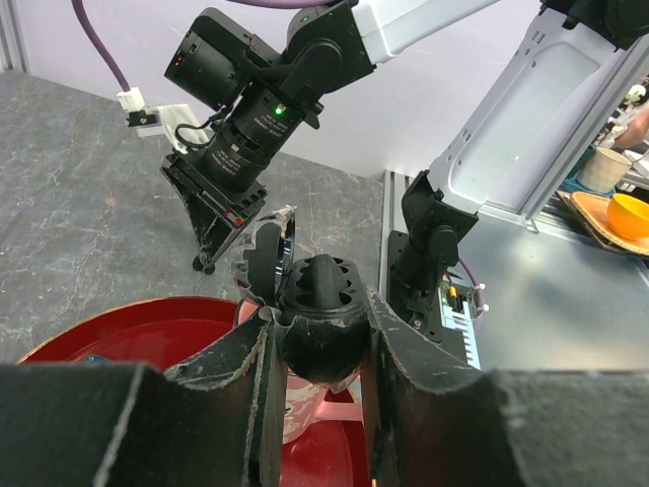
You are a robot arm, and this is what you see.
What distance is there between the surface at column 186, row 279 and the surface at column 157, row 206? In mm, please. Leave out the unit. 139
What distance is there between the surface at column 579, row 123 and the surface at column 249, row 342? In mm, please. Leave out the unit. 783
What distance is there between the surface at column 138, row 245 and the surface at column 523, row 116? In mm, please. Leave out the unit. 441
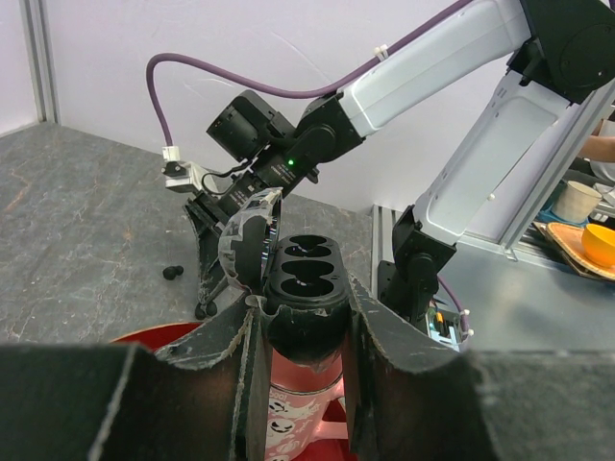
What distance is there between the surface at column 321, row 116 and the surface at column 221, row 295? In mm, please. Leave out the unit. 263
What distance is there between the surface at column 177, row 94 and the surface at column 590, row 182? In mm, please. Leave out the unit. 1277
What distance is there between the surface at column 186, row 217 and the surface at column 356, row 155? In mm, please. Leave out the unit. 358
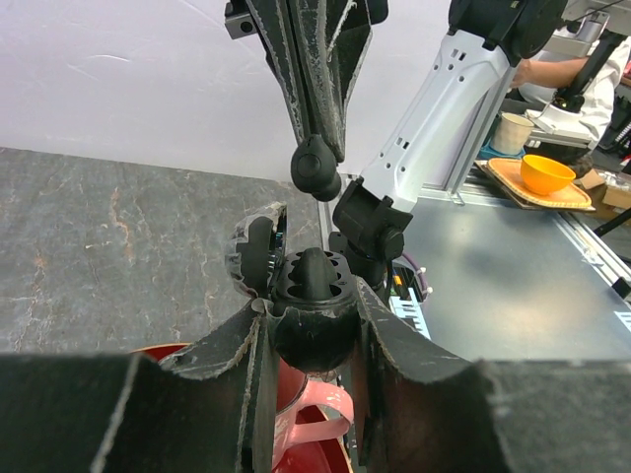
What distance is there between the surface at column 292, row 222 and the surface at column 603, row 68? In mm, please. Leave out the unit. 1224
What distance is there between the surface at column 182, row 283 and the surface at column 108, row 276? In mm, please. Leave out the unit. 90
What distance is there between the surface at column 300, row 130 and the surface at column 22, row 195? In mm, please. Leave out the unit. 609
